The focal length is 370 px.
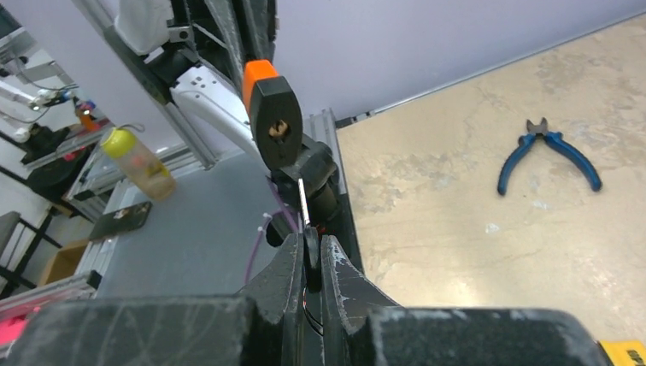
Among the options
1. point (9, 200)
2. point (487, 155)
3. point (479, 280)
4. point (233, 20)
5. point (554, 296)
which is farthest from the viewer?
point (9, 200)

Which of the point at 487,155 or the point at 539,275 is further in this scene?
the point at 487,155

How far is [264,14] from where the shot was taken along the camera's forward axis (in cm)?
21.6

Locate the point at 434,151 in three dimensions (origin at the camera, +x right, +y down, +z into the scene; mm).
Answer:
(187, -52, 624)

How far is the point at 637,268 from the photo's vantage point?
39.5 cm

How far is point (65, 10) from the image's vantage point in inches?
29.19

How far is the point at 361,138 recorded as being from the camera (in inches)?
28.54

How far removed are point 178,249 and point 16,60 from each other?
0.809 m

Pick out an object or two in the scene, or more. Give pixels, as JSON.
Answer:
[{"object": "key", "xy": [305, 210]}]

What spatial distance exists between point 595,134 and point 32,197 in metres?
3.076

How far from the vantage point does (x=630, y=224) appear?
428 mm

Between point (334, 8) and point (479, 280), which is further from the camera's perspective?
point (334, 8)

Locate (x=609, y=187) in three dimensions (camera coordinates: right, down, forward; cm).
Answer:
(36.2, 0.6, 46.6)

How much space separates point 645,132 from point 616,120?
0.040m

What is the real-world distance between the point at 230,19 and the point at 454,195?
1.422 ft

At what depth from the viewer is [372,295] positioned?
83 millimetres

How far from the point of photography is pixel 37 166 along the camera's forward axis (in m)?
1.420

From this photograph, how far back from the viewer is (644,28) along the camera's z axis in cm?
63.8
